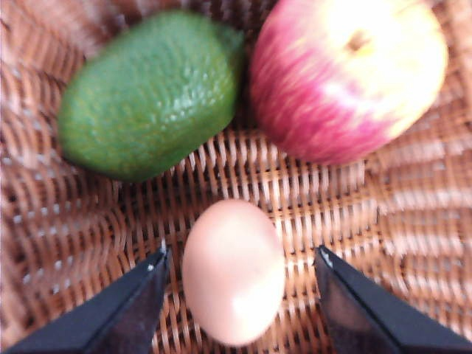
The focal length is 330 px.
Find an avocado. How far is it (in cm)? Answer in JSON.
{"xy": [151, 92], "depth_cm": 11.7}
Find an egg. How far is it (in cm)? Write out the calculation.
Location: (234, 268)
Endpoints: (182, 273), (285, 273)
Apparent span = 285 - 182 = 103 px
Real span ≈ 4.3 cm
Depth = focal length · real span / apparent span = 330 · 4.3 / 103 = 13.8 cm
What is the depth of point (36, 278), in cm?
11.6
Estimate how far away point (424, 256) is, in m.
0.16
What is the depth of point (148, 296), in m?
0.10
